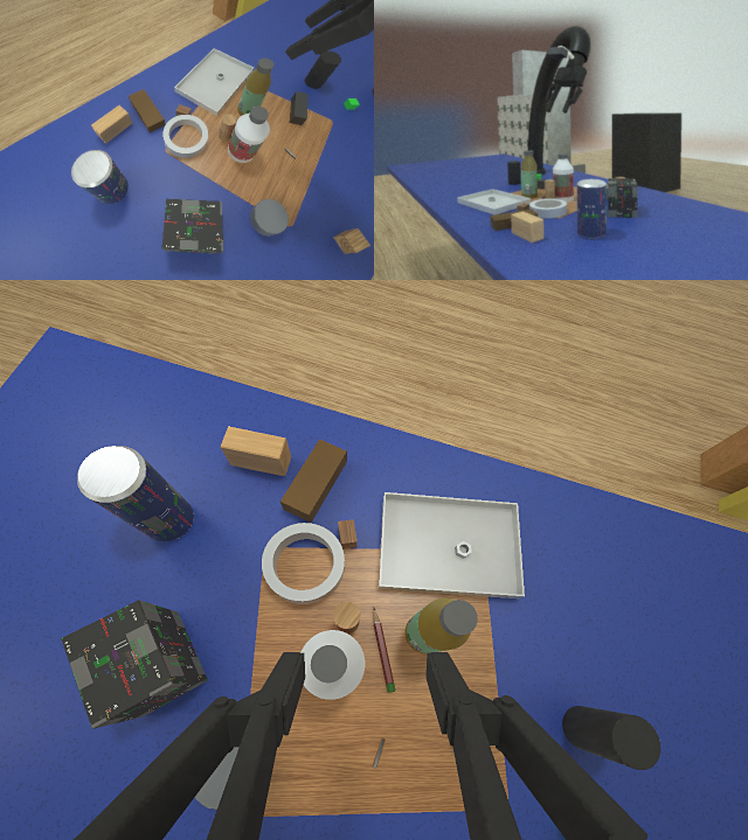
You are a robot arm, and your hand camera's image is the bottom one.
Lining the jaws up with the driver bit requires a translation of 0.013 metres to the right and 0.225 metres down.
Lining the jaws up with the roll of tape requires a translation of 0.099 metres to the left and 0.001 metres up.
Lining the jaws up with the block at pixel (x=347, y=533) requires a translation of 0.025 metres to the left and 0.007 metres up.
In the photo, the bottle at pixel (x=332, y=663) is found to the left of the gripper.
